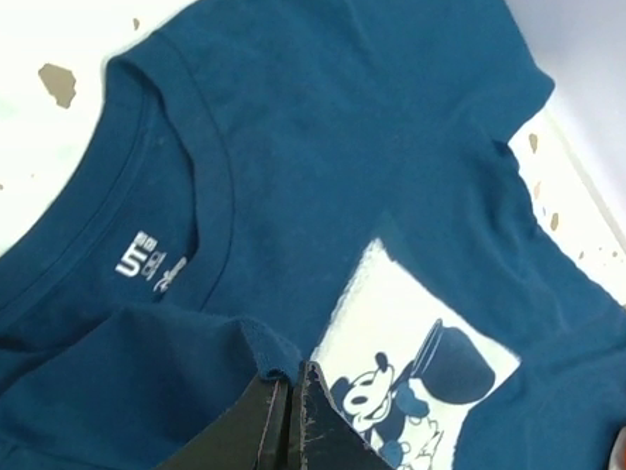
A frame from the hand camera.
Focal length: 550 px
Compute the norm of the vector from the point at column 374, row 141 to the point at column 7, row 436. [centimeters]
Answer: roughly 25.8 centimeters
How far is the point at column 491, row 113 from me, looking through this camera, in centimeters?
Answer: roughly 42.4 centimeters
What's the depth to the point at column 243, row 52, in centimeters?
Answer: roughly 30.1 centimeters
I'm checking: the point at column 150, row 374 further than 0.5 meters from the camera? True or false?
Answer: false
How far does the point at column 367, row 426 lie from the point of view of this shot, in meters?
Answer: roughly 0.365 meters
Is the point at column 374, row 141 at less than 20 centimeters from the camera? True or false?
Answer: false
